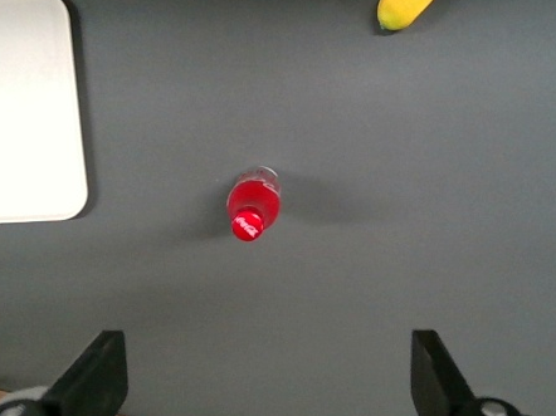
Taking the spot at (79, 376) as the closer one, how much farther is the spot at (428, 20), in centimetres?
43.5
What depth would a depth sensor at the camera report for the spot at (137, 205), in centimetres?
59.3
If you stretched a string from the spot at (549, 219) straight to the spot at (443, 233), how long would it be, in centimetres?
13.9
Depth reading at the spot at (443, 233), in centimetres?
60.8
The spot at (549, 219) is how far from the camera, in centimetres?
60.8
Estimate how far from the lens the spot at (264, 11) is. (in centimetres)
54.7
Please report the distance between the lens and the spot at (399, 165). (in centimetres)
58.9
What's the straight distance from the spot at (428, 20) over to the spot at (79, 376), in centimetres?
55.5
